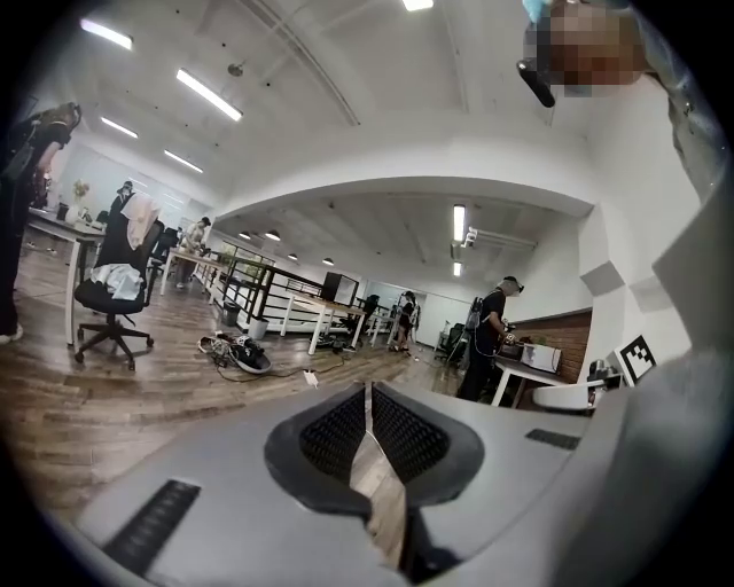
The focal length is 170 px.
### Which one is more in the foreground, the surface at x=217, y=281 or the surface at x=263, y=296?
the surface at x=263, y=296

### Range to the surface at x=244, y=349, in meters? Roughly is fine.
1.4 meters

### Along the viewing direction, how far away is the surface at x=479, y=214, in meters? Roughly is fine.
2.8 meters

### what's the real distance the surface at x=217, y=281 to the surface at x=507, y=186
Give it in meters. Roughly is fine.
4.5 meters

